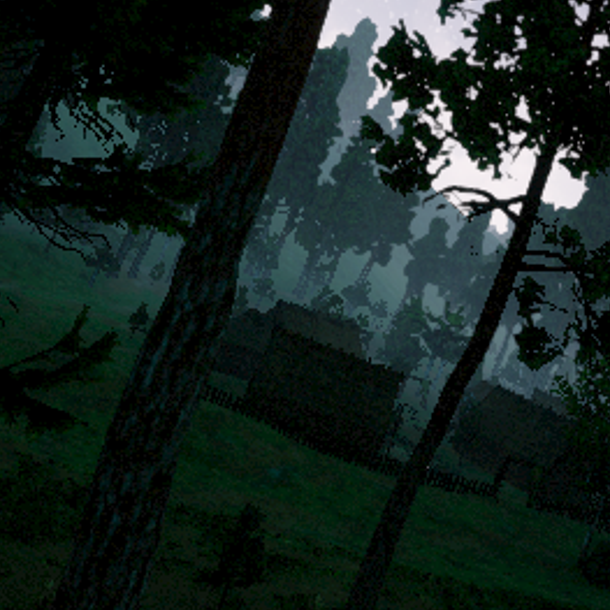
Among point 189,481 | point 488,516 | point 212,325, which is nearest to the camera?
point 212,325

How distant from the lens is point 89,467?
38.8 meters

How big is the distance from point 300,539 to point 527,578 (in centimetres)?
1295

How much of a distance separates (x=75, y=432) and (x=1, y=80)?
53.8 meters

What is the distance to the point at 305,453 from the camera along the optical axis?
53.3 metres

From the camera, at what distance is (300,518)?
4249 cm

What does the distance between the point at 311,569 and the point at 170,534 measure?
20.0 feet

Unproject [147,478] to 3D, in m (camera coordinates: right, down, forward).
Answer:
(-1.86, 2.13, 10.28)

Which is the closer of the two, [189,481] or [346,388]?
[189,481]

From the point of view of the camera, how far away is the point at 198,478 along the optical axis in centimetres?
4278

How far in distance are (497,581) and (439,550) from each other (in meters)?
5.50

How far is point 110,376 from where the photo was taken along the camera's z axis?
52996 millimetres

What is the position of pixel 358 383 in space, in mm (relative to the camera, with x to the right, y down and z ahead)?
(5344, 6830, 68335)

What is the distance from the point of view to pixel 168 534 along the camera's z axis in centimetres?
3344

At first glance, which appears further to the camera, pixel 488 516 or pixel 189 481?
pixel 488 516

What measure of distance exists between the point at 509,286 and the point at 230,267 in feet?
38.6

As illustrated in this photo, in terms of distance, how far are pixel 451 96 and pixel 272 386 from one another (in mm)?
52598

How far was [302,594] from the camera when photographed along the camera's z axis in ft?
100

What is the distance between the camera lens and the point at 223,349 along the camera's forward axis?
255 feet

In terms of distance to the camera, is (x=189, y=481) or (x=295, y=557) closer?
(x=295, y=557)

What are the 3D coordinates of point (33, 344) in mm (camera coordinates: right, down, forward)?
(-19314, 2455, 60638)

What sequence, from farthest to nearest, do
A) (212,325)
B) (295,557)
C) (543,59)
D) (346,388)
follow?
1. (346,388)
2. (295,557)
3. (543,59)
4. (212,325)

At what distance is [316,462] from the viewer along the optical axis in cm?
5269
